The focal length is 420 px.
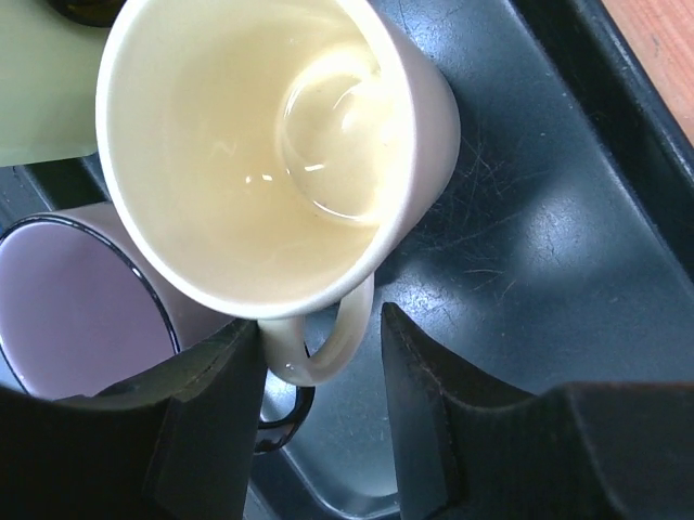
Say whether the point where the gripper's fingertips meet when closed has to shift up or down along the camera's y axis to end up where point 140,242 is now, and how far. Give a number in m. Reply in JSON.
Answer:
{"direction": "up", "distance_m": 0.023}

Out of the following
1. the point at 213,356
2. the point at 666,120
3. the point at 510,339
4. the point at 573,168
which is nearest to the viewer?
the point at 213,356

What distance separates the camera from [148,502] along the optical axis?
6.1 centimetres

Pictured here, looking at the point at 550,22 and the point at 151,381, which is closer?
the point at 151,381

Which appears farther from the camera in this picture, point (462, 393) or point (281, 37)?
point (281, 37)

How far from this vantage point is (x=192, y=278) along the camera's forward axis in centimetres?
10.8

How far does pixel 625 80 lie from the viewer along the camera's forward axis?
123mm

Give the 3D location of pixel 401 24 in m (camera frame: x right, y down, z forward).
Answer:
(0.022, -0.088, 0.158)

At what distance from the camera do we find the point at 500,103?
155mm

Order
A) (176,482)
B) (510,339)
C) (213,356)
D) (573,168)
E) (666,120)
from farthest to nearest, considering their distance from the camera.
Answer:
1. (510,339)
2. (573,168)
3. (666,120)
4. (213,356)
5. (176,482)

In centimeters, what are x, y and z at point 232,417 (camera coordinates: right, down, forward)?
(-2.5, 3.6, 9.5)

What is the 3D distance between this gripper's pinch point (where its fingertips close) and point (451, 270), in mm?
62

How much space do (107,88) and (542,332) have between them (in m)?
0.171

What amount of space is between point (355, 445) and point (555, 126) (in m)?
0.179

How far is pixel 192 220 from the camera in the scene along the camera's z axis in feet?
0.392

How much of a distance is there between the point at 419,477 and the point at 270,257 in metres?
0.072

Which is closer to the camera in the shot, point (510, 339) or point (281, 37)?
point (281, 37)

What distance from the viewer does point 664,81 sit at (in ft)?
0.451

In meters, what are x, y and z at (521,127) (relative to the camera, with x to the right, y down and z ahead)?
(0.065, -0.048, 0.154)

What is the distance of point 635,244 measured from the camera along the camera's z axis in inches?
5.99

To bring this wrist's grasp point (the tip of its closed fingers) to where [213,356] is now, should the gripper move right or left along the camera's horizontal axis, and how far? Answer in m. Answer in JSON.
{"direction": "left", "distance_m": 0.023}

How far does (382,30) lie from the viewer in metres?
0.074

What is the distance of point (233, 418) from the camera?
9.6 cm

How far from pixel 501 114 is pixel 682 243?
0.248 feet

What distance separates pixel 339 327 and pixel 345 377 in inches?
2.90

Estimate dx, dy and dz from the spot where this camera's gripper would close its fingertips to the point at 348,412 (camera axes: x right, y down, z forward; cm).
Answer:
(0.9, 6.1, 6.9)

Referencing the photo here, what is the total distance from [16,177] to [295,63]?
21.7cm
